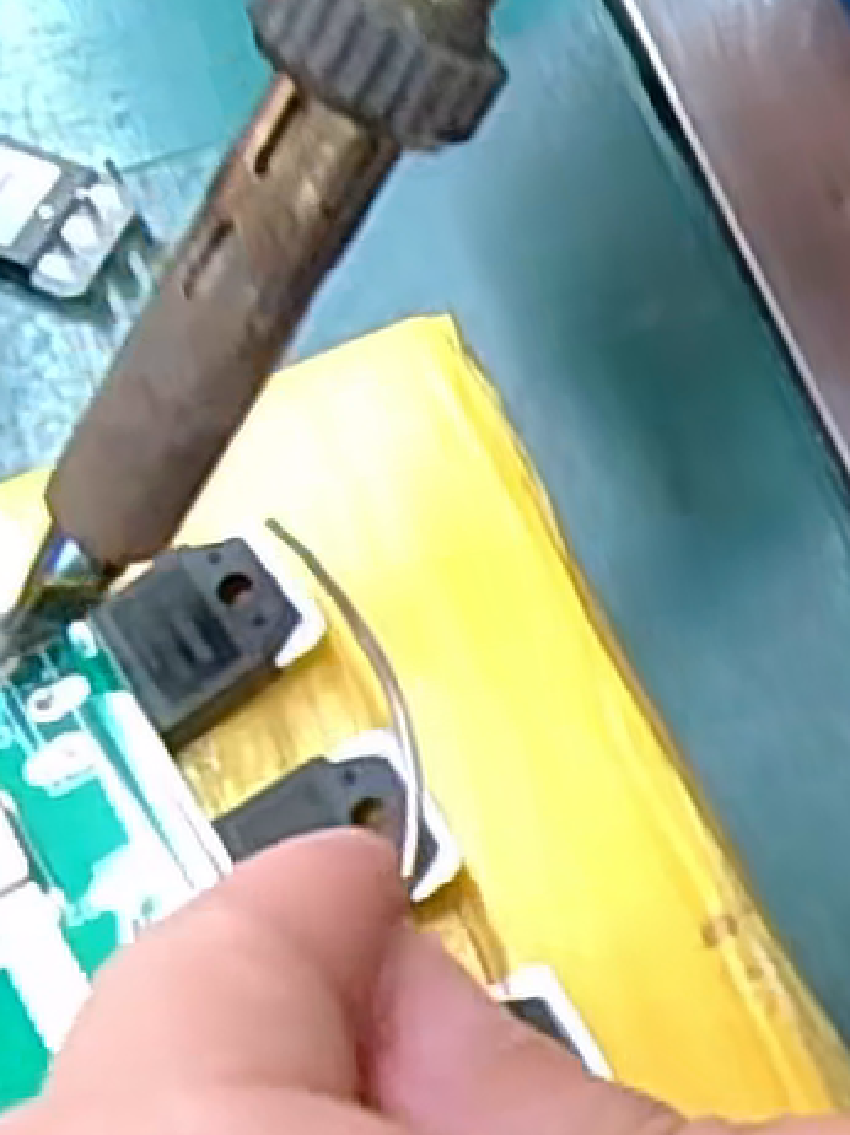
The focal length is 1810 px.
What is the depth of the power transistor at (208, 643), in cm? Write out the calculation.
Edges: (138, 700), (297, 581)
True size ≈ 1.9 cm
Size in the image = √((297 - 138)² + (700 - 581)²) = 199 px
Distance from the camera = focal length × true size / size in the image = 1810 × 1.9 / 199 = 17.3 cm
